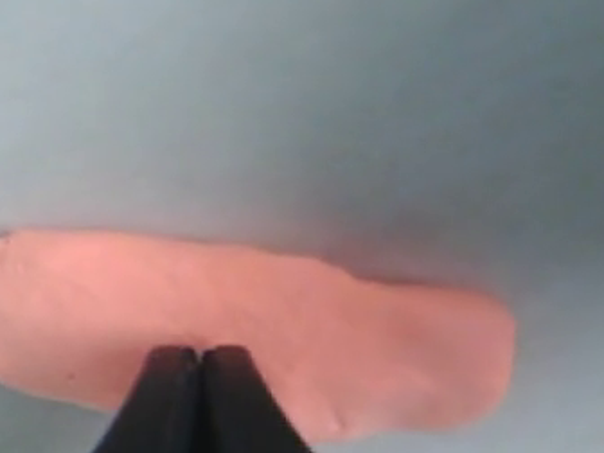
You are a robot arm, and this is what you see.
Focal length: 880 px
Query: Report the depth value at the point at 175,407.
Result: Around 98 millimetres
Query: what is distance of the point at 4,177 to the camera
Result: Around 135 millimetres
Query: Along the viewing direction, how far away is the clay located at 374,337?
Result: Around 129 millimetres
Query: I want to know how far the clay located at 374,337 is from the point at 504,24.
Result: Around 46 millimetres
